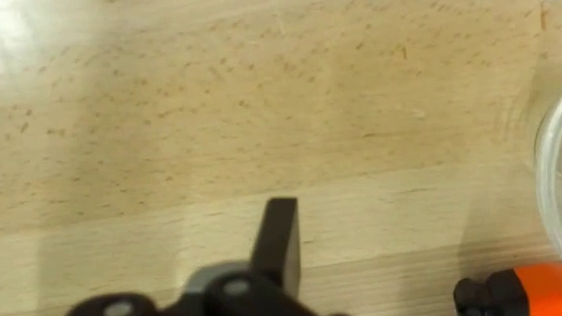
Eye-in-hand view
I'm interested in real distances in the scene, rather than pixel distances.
The straight-line distance between the point at (61, 204) and the point at (454, 211) is 197 mm.
By my estimate, the point at (406, 18) is 284 mm from the camera.
From where the picture was taken, the point at (534, 161) is about 284 mm away.
Seen from the camera, the point at (340, 255) lies at a depth of 310 mm.
By my estimate, the point at (61, 204) is 327 mm from the camera.
The point at (169, 178) sits 316 mm from the camera.
The z-distance from the camera to the point at (454, 211) is 297 mm.
Seen from the camera, the point at (306, 132) lies at a depth of 301 mm.
